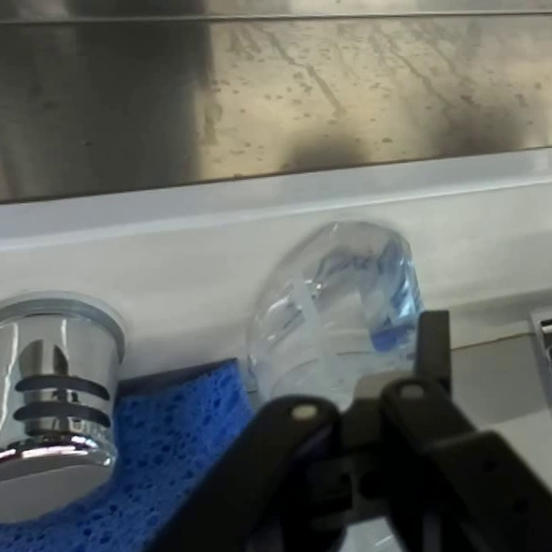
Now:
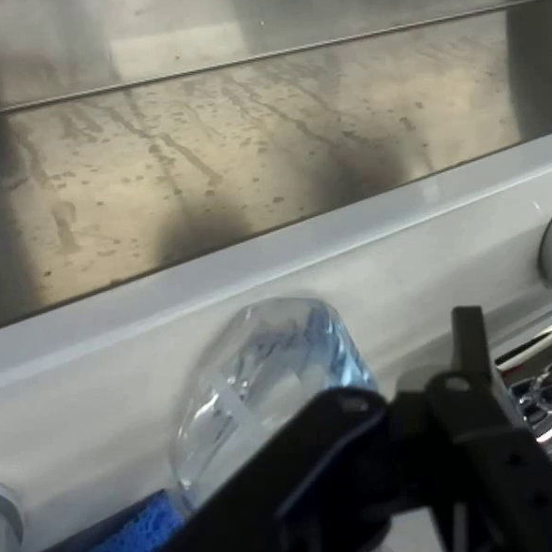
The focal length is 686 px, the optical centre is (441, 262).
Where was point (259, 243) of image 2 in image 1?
[360, 173]
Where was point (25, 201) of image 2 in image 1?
[186, 97]
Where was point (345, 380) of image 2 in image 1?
[402, 313]
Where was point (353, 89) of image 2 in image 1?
[482, 59]
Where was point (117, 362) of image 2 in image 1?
[223, 240]
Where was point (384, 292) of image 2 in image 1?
[456, 242]
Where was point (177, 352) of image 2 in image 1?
[271, 245]
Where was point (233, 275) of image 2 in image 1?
[330, 193]
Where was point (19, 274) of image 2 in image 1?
[167, 153]
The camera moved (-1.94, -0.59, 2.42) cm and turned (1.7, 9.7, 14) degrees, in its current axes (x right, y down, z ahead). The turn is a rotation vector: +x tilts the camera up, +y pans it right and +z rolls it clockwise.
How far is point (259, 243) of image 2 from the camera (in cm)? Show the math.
In image 1: (360, 173)
Lens distortion: small
With the camera's turn undone = (360, 173) rotated by (-1.7, -9.7, -14) degrees = (223, 228)
Parallax in x = 223 - 259 = -36 px
Pixels from centre = 223 - 441 = -218 px
Depth = (focal length * move right - pixels from centre * move ahead) / parallax = (686 * (-1.94) - (-218) * 2.42) / (-36) = (-1330.84 - (-527.56)) / (-36) = -803.28 / (-36) = 22.3 cm
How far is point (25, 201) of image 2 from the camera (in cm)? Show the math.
In image 1: (186, 97)
Lens distortion: small
With the camera's turn undone = (186, 97) rotated by (-1.7, -9.7, -14) degrees = (13, 191)
Parallax in x = 13 - 25 = -12 px
Pixels from centre = 13 - 441 = -428 px
Depth = (focal length * move right - pixels from centre * move ahead) / parallax = (686 * (-1.94) - (-428) * 2.42) / (-12) = (-1330.84 - (-1035.76)) / (-12) = -295.08 / (-12) = 24.6 cm
